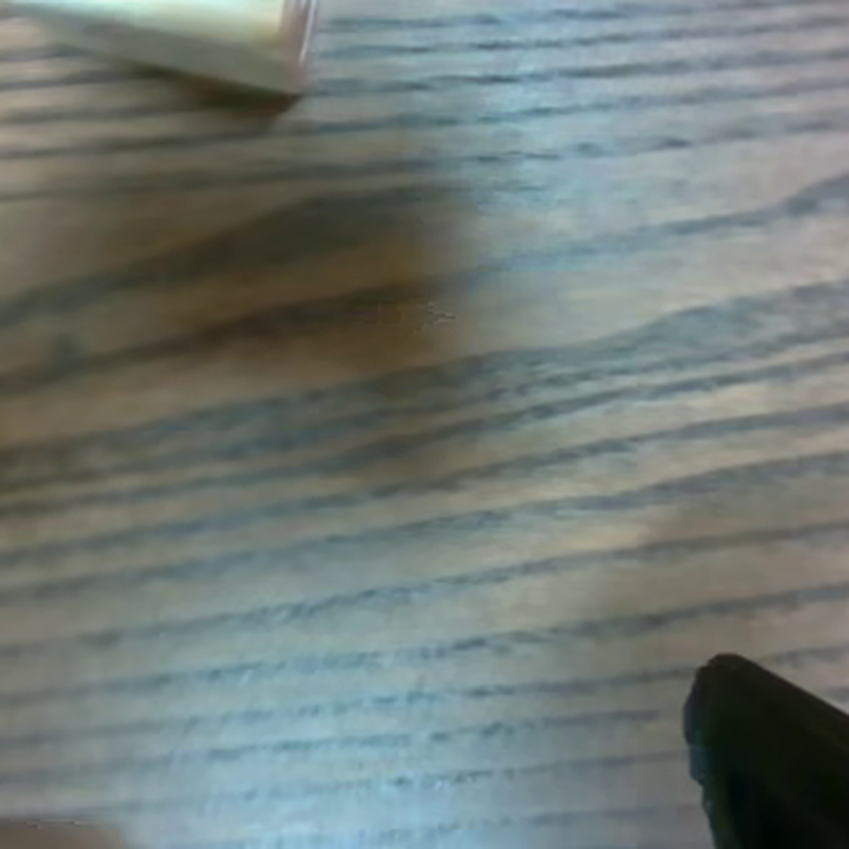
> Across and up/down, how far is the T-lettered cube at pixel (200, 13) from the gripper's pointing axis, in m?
Left: 0.010 m / up: 0.072 m.
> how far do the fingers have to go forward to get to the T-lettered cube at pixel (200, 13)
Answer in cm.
1.2 cm.
